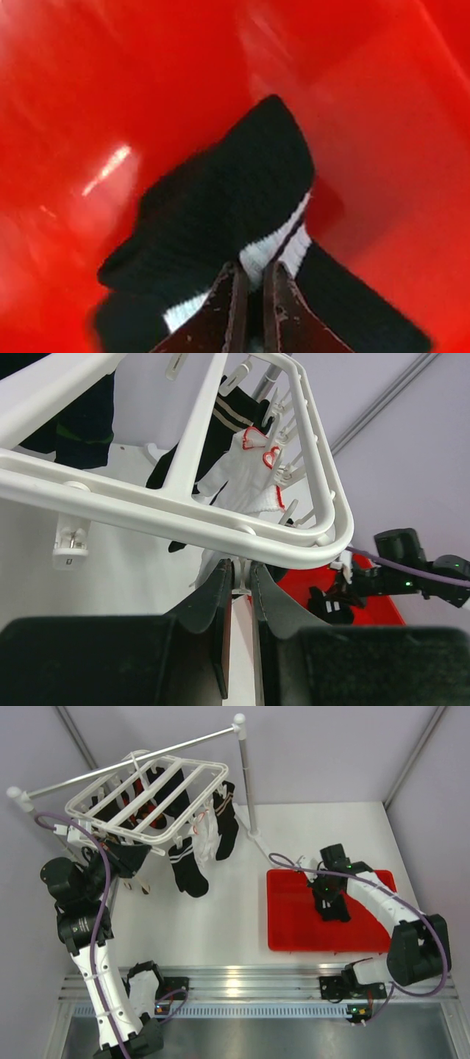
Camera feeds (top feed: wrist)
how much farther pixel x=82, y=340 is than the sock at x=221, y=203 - 8cm
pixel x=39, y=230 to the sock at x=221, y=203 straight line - 9cm
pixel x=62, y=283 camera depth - 21cm
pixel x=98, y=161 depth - 19cm
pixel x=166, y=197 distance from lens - 18cm
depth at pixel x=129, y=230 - 21cm
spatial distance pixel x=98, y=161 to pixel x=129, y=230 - 3cm
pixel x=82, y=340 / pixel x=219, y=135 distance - 10cm
